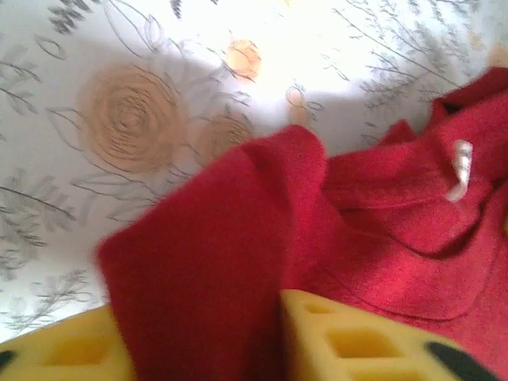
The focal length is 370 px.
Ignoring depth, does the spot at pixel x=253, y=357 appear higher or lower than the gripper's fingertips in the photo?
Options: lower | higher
lower
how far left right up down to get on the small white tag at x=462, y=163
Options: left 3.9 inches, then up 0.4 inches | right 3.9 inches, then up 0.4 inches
right 3.9 inches, then up 0.4 inches
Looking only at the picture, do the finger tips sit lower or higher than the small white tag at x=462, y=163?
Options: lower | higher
lower
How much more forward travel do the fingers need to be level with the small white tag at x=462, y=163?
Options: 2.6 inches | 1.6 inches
2.6 inches
